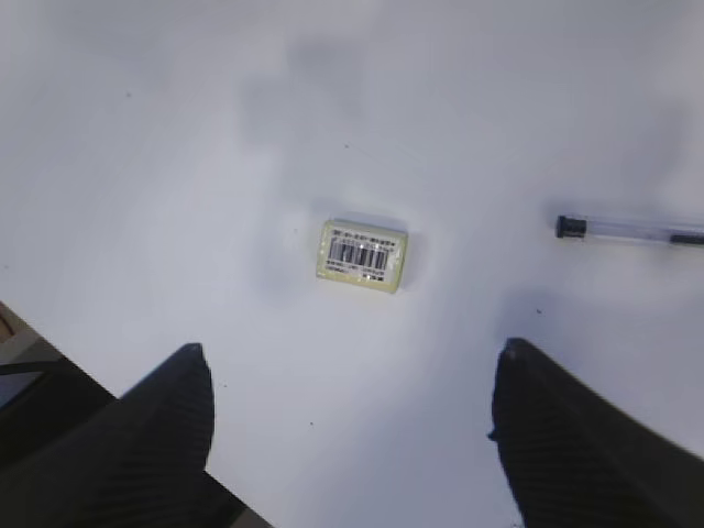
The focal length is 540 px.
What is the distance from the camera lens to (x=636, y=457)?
2.92 inches

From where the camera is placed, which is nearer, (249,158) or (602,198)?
(602,198)

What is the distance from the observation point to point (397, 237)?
19.7cm

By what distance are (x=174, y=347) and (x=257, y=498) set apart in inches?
2.95

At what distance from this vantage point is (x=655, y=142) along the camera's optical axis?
18.7cm

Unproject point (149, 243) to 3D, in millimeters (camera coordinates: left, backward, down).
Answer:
(86, -229, 1)

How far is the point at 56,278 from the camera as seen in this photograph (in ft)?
0.788

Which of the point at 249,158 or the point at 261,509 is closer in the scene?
the point at 249,158

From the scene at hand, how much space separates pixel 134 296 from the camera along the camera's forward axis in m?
0.233

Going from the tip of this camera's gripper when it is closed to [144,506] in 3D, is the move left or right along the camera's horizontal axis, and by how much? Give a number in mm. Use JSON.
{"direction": "left", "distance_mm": 32}

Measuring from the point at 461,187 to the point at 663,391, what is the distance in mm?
104

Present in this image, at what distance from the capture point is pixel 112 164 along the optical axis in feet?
0.747

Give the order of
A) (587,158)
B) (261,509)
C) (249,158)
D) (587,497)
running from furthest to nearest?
1. (261,509)
2. (249,158)
3. (587,158)
4. (587,497)

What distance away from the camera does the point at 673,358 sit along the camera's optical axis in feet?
0.640

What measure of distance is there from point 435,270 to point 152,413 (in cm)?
13.6

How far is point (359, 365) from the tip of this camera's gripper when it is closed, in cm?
10.0

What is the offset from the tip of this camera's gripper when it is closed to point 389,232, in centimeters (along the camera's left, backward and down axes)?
(-1.4, -7.8, -2.9)

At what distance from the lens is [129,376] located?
23.9 centimetres

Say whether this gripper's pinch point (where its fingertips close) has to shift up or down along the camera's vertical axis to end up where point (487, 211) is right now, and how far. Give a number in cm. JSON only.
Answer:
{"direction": "up", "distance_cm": 3.7}

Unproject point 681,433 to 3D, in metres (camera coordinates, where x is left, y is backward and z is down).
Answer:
(-0.119, -0.198, 0.070)

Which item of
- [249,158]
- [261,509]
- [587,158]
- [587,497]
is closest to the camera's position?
[587,497]

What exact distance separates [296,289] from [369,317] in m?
0.031

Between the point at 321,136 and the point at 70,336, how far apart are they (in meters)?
0.144

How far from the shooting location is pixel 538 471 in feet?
0.316

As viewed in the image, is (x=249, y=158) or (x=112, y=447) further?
(x=249, y=158)

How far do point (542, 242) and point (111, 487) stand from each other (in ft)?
0.539

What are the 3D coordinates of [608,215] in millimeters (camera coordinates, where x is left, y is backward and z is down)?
(-90, -193, -10)
